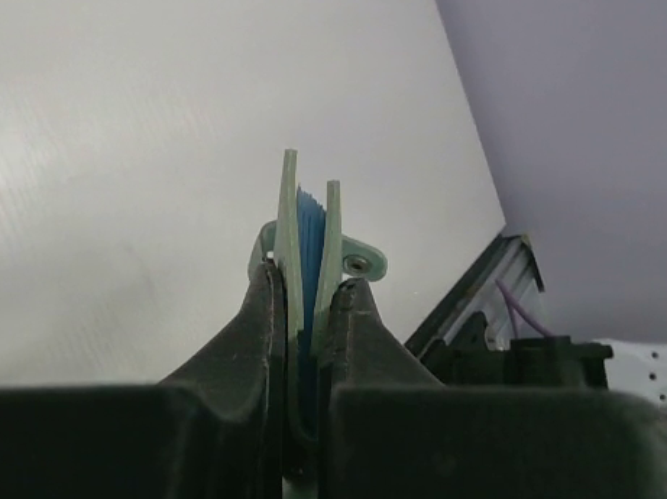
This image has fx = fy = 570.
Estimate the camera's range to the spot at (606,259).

approximately 754mm

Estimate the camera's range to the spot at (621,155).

approximately 693mm

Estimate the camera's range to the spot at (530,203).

approximately 781mm

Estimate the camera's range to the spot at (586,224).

approximately 750mm

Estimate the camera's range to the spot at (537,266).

approximately 817mm

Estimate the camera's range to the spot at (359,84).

approximately 533mm

